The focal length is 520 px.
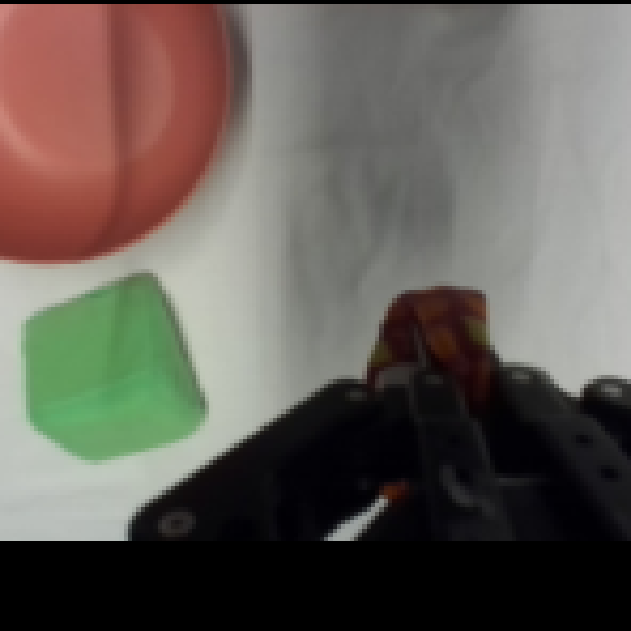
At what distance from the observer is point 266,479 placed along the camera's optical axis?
0.092m

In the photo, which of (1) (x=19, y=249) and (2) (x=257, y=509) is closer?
(2) (x=257, y=509)

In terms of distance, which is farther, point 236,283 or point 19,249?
point 236,283

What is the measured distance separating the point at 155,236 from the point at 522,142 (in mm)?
219

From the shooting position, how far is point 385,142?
11.21 inches

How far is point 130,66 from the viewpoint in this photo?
10.81 inches

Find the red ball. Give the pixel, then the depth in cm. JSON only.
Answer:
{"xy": [441, 330], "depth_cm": 13.6}

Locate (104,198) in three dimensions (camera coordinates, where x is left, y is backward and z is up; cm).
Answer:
(11.5, -29.0, 6.5)

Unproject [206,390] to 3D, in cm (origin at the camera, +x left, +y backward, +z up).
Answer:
(6.7, -33.5, -4.6)

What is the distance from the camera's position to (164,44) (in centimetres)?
26.9

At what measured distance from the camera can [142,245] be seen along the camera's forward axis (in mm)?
307

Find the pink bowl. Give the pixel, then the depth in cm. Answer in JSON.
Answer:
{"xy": [49, 125], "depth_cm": 28.5}

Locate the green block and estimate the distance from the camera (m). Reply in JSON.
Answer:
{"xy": [112, 368], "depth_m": 0.291}

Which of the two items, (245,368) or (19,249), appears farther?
(245,368)

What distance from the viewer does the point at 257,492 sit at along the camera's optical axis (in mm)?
89

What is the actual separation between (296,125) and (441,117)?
82 mm

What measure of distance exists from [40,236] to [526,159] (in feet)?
0.867

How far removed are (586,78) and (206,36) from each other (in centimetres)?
20.6

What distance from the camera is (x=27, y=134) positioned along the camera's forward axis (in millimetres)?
287

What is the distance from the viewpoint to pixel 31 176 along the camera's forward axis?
0.946 feet
